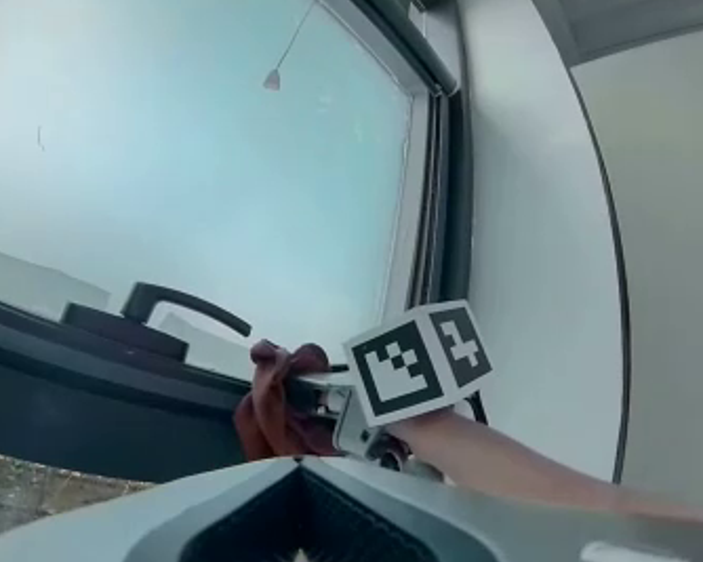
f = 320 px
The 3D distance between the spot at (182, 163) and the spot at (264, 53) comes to two hundred fifty-seven millimetres.
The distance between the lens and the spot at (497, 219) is six hundred one millimetres.
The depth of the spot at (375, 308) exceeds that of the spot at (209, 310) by two hundred sixty-nine millimetres.
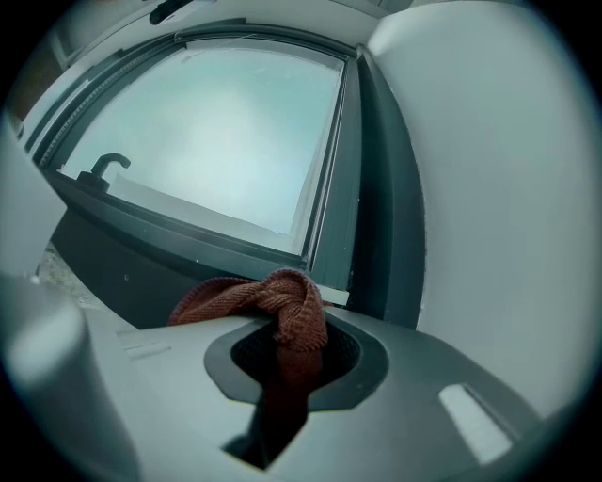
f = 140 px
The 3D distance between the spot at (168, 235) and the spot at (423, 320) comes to two hundred one millimetres.
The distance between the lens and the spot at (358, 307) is ninety-three millimetres.
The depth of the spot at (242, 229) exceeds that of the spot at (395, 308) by ninety-seven millimetres.
